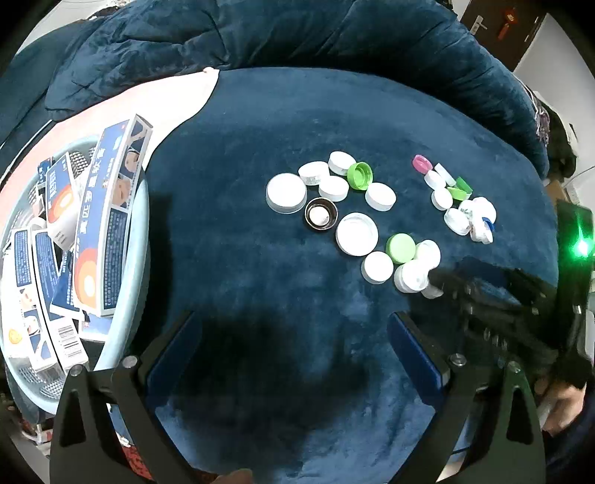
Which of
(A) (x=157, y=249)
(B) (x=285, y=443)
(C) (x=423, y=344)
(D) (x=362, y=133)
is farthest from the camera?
(D) (x=362, y=133)

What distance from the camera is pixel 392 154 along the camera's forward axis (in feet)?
0.957

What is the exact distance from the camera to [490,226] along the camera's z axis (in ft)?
0.756

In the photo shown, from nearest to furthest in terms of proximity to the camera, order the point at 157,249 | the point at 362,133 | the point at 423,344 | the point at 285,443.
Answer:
the point at 423,344, the point at 285,443, the point at 157,249, the point at 362,133

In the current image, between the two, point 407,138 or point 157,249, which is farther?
point 407,138

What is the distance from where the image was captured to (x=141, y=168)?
4.97 inches

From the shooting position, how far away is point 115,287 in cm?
10.8

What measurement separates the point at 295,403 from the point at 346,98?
0.459m

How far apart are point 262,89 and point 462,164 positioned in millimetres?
391

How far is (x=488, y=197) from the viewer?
294mm

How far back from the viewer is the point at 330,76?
1.267 ft

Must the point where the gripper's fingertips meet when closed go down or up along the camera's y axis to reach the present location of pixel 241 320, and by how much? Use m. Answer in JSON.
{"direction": "down", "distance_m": 0.027}

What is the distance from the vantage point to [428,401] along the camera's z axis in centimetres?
6.0

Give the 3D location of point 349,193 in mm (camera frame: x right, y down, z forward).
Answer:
(57, -58, 240)

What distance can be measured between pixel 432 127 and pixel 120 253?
51.9cm

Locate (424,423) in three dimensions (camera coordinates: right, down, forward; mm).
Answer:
(130, 179, 153)

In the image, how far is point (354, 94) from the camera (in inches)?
14.31

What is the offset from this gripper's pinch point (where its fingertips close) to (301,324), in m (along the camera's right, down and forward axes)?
(0.004, 0.031, 0.056)

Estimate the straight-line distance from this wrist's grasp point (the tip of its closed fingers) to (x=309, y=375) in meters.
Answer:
0.083

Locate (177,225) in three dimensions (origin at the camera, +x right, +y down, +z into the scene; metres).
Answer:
(-0.120, -0.021, 0.208)

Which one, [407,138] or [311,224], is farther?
[407,138]

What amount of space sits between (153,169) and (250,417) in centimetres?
28.6

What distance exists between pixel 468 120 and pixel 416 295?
57.8 cm

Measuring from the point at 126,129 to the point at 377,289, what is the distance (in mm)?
246

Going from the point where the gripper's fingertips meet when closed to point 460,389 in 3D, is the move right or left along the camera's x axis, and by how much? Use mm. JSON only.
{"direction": "right", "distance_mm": 53}

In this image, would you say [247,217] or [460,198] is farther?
[460,198]

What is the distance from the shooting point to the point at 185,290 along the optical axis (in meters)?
0.185
